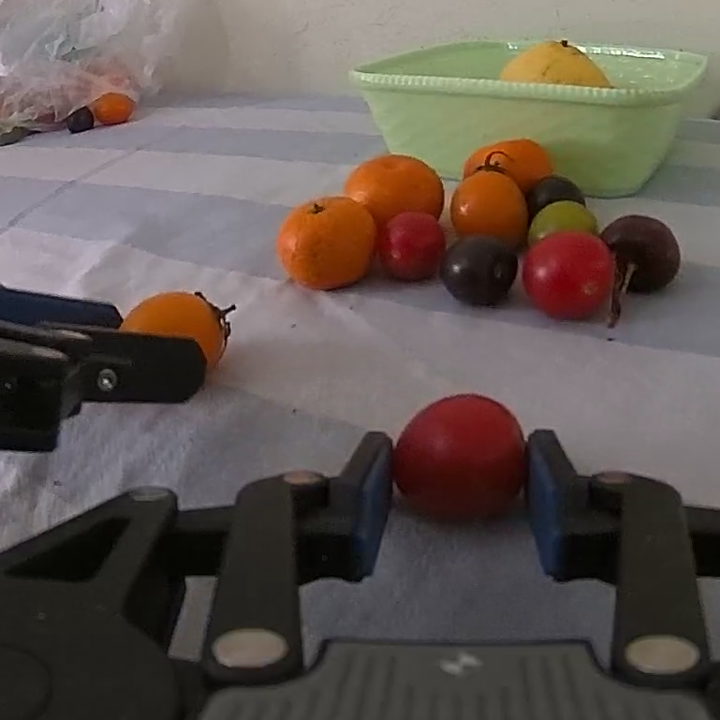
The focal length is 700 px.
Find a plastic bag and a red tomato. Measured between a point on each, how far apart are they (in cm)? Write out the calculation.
Plastic bag: at (70, 49), depth ≈ 49.5 cm
Red tomato: at (459, 456), depth ≈ 13.3 cm
Difference across the image ≈ 39.8 cm
Depth difference = 49.5 - 13.3 = 36.2 cm
Distance = √(difference across the image² + depth difference²) = √(39.8² + 36.2²) = 53.8 cm
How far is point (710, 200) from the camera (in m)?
0.30
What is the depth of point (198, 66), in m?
0.59
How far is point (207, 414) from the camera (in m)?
0.19
